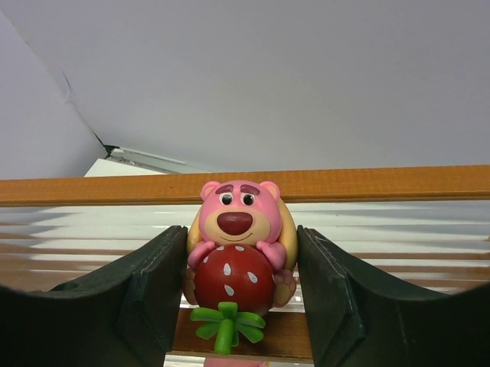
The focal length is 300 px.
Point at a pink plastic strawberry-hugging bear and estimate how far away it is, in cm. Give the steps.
Location: (246, 213)
Edge pixels: (188, 241), (297, 245)
Size in pixels = √((297 − 188)² + (245 − 241)²) = 109 px
Real size ≈ 4.7 cm
Depth = focal length × real size / size in pixels = 300 × 4.7 / 109 = 12.9 cm
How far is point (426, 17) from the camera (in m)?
0.25
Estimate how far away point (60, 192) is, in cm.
20.1
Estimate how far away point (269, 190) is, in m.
0.14
